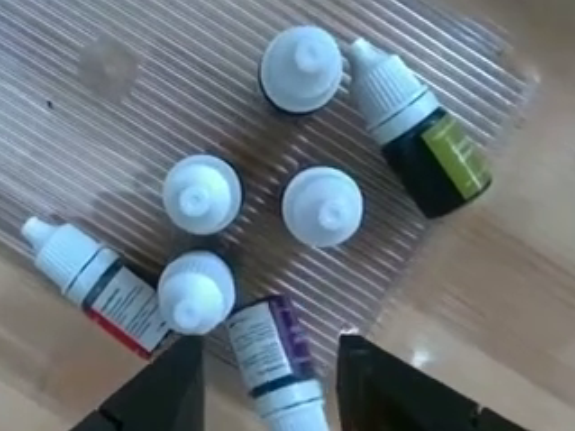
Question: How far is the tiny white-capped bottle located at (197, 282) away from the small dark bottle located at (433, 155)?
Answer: 2.5 inches

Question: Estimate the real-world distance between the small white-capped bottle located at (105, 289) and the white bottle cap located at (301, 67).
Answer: 2.8 inches

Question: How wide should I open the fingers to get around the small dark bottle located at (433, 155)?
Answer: 0.7 inches

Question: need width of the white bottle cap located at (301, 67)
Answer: 0.7 inches

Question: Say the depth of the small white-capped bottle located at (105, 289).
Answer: 5.9 inches

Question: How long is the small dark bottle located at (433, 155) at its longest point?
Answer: 1.9 inches

